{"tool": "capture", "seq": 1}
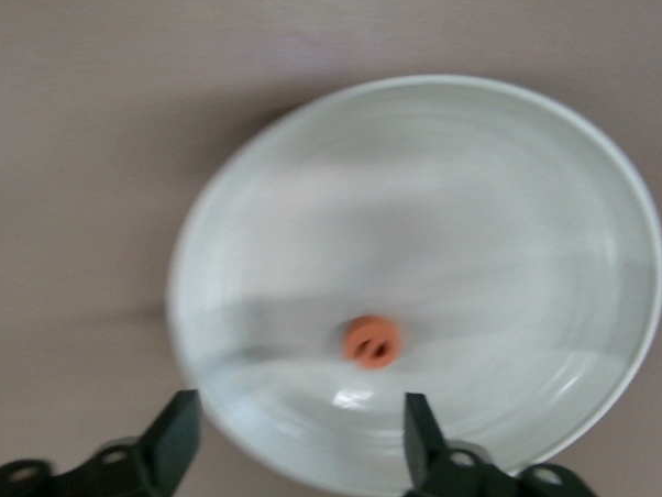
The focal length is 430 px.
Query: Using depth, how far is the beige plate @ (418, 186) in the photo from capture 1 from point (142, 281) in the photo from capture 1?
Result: Roughly 13.3 centimetres.
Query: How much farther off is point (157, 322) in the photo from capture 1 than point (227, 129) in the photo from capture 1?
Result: Roughly 3.6 centimetres.
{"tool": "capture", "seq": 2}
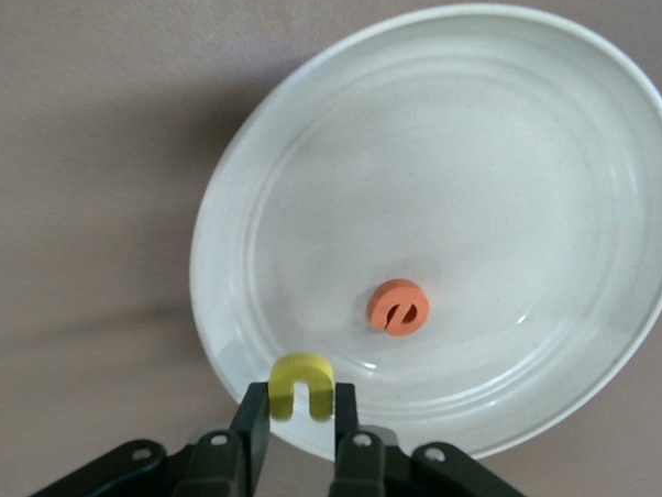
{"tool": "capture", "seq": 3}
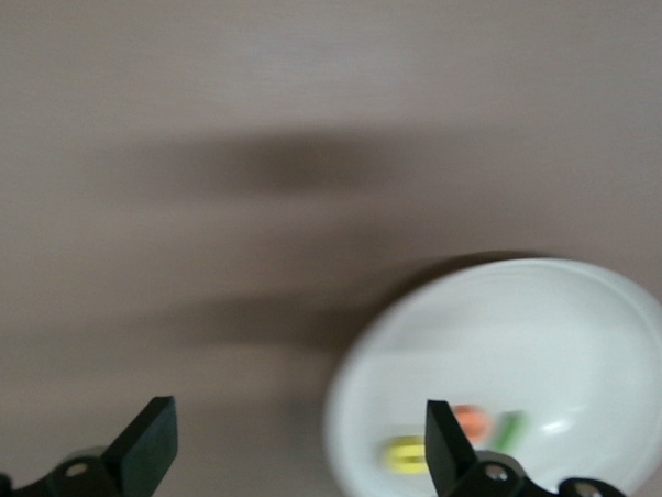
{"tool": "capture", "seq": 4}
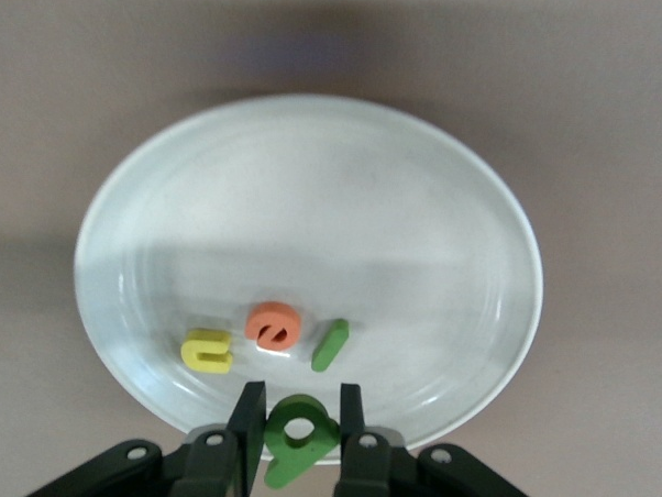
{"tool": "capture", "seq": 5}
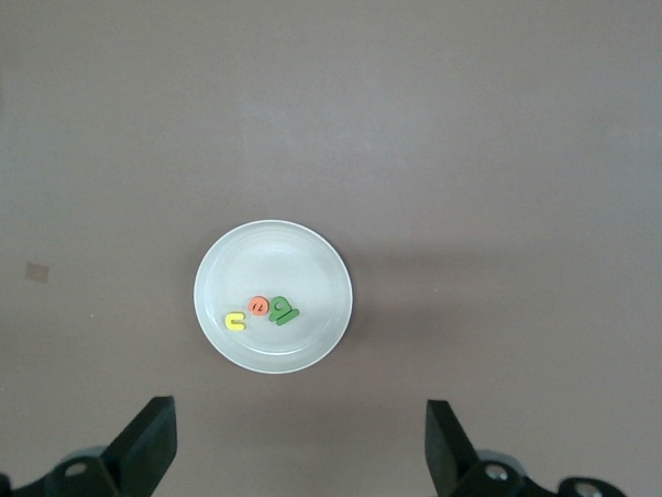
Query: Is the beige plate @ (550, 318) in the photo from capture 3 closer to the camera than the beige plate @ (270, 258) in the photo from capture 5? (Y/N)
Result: Y.
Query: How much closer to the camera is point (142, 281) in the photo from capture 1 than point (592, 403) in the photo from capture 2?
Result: 3.6 centimetres.
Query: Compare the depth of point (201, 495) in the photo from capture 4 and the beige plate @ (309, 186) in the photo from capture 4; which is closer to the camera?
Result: Point (201, 495) in the photo from capture 4.
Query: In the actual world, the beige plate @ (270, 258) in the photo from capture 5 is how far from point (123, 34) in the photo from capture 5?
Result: Roughly 32.7 centimetres.
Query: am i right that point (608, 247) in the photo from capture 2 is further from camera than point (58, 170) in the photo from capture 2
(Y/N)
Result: Y.
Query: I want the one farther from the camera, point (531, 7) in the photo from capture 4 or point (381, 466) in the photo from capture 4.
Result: Point (531, 7) in the photo from capture 4.
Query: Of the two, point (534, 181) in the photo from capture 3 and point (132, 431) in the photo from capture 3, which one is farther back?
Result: Point (534, 181) in the photo from capture 3.
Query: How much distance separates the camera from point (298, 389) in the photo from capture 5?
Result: Roughly 57.5 centimetres.
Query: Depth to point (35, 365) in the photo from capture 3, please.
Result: Roughly 25.1 centimetres.
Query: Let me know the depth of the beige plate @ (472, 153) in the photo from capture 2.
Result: Roughly 17.1 centimetres.
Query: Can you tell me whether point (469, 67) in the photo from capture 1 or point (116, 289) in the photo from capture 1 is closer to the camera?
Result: Point (469, 67) in the photo from capture 1.
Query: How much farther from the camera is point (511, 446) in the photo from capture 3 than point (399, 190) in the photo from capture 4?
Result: 9.5 centimetres.
